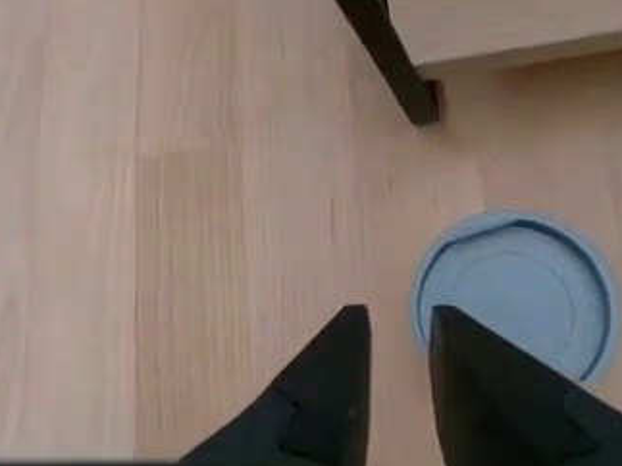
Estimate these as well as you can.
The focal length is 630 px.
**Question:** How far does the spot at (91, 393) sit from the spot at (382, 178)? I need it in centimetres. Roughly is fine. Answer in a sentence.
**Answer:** From the spot at (382, 178) to the spot at (91, 393) it is 14 centimeters.

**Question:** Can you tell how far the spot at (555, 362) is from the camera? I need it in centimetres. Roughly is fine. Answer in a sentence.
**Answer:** The z-distance from the camera to the spot at (555, 362) is 18 centimeters.

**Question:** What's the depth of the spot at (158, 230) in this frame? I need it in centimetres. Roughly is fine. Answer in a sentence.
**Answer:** The camera depth at the spot at (158, 230) is 26 centimeters.

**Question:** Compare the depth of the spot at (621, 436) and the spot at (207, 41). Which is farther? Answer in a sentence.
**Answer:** From the camera's viewpoint, the farther of the spot at (621, 436) and the spot at (207, 41) is the spot at (207, 41).

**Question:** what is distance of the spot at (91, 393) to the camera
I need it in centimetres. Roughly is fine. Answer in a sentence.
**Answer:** In this image, the depth of the spot at (91, 393) is roughly 24 centimeters.

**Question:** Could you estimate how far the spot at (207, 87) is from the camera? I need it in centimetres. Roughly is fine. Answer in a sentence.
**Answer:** The photo places the spot at (207, 87) at a depth of 27 centimeters.

